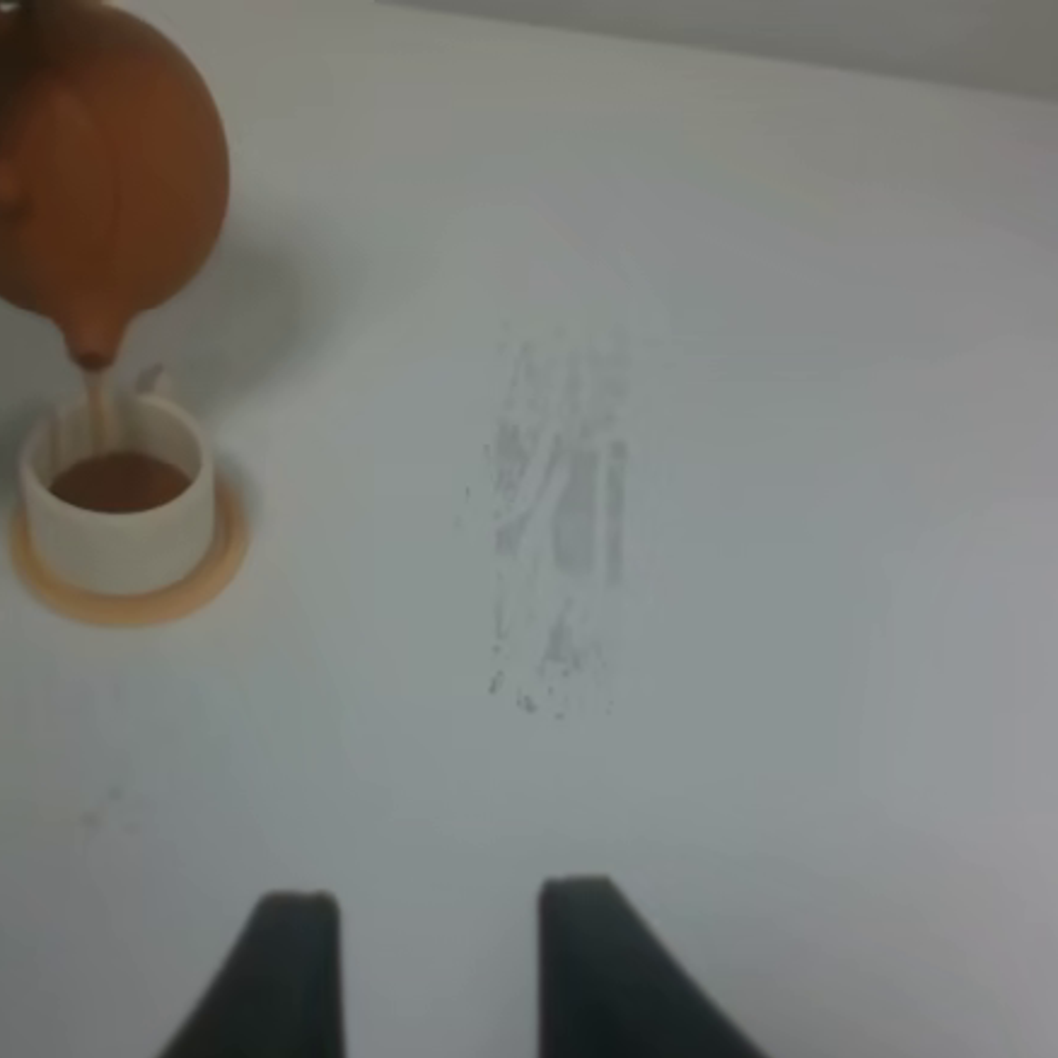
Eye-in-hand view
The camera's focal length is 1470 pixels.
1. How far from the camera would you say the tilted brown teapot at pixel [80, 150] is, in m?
It's 0.356 meters away.
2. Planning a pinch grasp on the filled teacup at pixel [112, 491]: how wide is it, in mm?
Around 56 millimeters across.
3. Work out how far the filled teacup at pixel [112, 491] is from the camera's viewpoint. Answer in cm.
45.4 centimeters.
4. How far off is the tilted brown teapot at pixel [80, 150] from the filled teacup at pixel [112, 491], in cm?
About 12.5 centimeters, straight-line.
